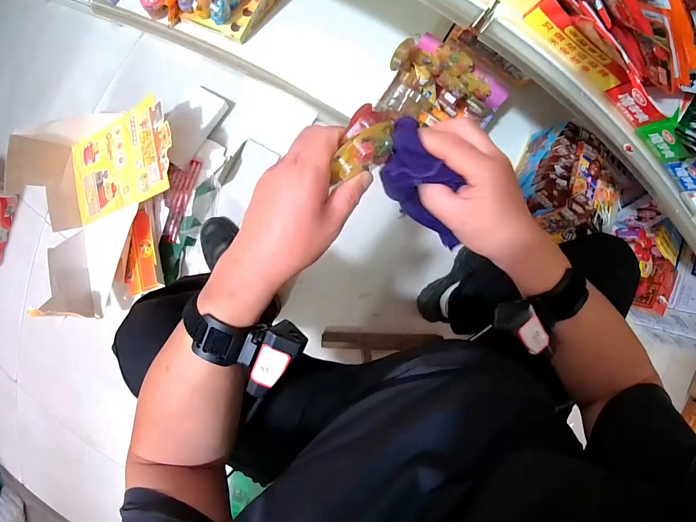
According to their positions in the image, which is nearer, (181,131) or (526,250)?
(526,250)

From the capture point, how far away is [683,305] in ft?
2.135

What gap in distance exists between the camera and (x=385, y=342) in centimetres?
85.7

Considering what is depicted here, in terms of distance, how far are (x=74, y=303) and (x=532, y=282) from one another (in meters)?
0.885

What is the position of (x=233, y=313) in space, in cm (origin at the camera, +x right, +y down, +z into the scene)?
(-8.7, 4.0, 25.8)

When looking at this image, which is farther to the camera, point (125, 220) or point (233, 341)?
point (125, 220)

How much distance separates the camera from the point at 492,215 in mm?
260

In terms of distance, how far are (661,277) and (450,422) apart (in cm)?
90.3

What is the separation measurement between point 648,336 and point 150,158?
1.789 m

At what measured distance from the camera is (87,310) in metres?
0.661

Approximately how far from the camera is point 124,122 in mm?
644

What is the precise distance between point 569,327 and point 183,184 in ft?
2.653

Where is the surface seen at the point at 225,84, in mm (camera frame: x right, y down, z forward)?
(-327, -446, 791)

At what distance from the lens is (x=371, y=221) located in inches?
33.51

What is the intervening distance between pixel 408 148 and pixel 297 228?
0.106 metres

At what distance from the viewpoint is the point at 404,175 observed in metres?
0.282

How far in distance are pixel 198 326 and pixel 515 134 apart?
2.503 feet

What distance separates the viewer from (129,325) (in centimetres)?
33.0

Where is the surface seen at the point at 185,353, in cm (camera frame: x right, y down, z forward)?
(-13.6, 7.7, 26.5)

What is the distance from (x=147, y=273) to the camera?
2.409 feet
